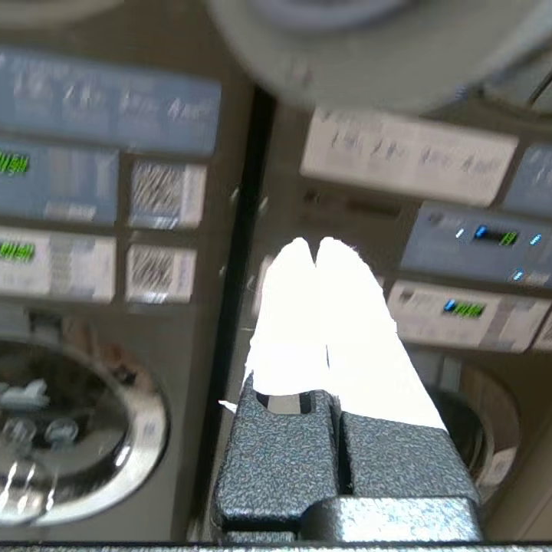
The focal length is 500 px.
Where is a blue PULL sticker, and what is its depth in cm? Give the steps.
Position in the image: (133, 108)
Endpoints: (93, 139), (105, 63)
Span in the image = √((105 - 93)² + (139 - 63)²) = 77 px
True span ≈ 9.5 cm
Depth = focal length × true span / span in the image = 500 × 9.5 / 77 = 61.7 cm
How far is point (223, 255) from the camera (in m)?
0.794
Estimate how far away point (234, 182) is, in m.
0.733
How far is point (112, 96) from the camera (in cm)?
62.8
